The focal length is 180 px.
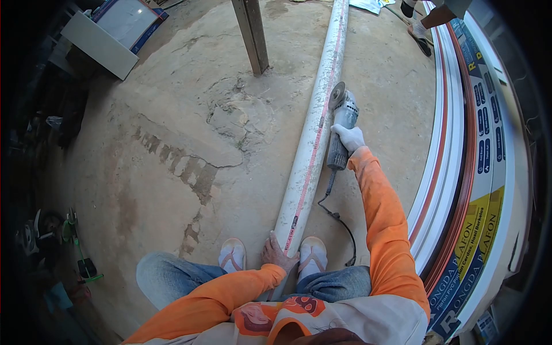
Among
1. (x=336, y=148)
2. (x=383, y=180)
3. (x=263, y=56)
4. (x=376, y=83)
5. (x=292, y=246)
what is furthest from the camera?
(x=376, y=83)

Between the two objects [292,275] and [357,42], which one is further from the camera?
[357,42]

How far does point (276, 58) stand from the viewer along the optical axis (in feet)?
2.124

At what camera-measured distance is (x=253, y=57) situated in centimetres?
51.8

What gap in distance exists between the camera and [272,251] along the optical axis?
18.73 inches

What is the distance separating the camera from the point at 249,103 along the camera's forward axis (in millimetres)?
616

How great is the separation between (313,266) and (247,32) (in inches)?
30.47

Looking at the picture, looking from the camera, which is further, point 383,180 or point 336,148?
point 336,148

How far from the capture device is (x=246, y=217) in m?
0.602

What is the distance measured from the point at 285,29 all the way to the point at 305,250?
3.264 ft

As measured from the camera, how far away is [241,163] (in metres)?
0.622

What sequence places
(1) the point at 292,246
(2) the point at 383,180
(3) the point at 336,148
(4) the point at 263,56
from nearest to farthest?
(2) the point at 383,180 → (3) the point at 336,148 → (1) the point at 292,246 → (4) the point at 263,56

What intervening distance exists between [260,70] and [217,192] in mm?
501

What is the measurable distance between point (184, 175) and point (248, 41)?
55.4cm

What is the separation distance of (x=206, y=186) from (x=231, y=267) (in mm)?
313

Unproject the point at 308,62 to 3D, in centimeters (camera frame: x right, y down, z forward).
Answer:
(12.9, -49.5, 63.6)

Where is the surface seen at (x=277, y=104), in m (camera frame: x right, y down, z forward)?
(-0.005, -0.277, 0.629)

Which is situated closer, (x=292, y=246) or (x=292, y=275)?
(x=292, y=246)

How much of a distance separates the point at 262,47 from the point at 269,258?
0.695 meters

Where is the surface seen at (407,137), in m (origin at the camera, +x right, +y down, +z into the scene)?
(0.534, -0.163, 0.574)

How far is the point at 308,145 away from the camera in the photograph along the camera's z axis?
506 millimetres

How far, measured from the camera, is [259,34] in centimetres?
43.2

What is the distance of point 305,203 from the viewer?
500 mm
